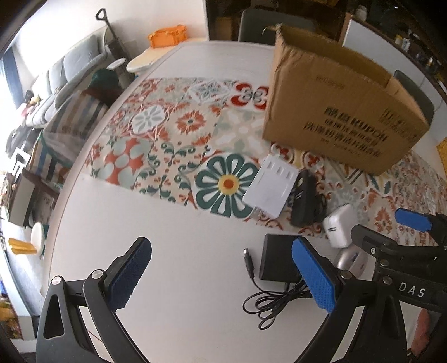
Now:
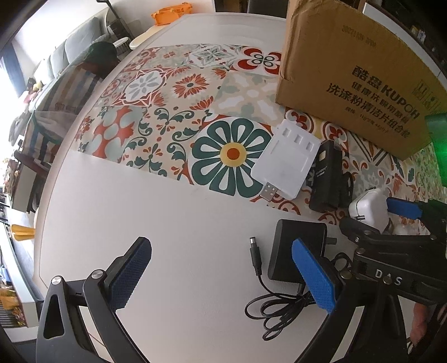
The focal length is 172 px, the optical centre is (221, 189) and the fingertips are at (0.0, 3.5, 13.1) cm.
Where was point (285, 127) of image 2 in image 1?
[269, 161]
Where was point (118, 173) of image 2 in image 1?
[130, 198]
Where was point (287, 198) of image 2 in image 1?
[272, 217]
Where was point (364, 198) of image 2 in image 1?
[335, 213]
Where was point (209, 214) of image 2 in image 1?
[211, 232]
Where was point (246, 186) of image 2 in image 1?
[239, 210]
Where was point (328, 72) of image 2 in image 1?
[304, 114]
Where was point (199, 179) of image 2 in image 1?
[202, 204]
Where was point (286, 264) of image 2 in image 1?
[271, 267]
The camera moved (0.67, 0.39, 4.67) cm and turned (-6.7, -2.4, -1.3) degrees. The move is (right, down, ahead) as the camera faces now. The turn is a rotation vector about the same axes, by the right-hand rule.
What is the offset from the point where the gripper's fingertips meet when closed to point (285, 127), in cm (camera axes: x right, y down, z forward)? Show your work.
In image 1: (269, 161)
Lens distortion: too large to triangulate
Depth ≈ 16.2 cm
Right of the camera ≈ 6.6 cm
Down from the camera ≈ -6.5 cm
From the fingertips = (right, down, depth) − fingertips = (6.6, -6.5, 16.2) − (0.0, 3.5, 13.1) = (6.6, -10.0, 3.1) cm
Would the fingertips close on that exact spot? no
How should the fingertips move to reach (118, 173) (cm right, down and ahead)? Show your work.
In image 1: (130, 198)
Lens distortion: too large to triangulate
Depth ≈ 18.3 cm
Right of the camera ≈ -12.7 cm
Down from the camera ≈ -2.1 cm
From the fingertips = (right, down, depth) − fingertips = (-12.7, -2.1, 18.3) − (0.0, 3.5, 13.1) = (-12.7, -5.6, 5.2) cm
Would the fingertips close on that exact spot? no
